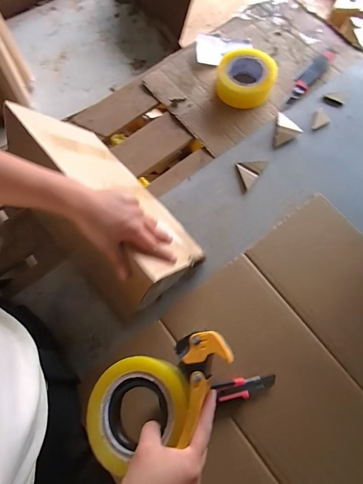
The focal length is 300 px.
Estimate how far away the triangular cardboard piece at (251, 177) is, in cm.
61.1
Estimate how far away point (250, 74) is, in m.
0.635
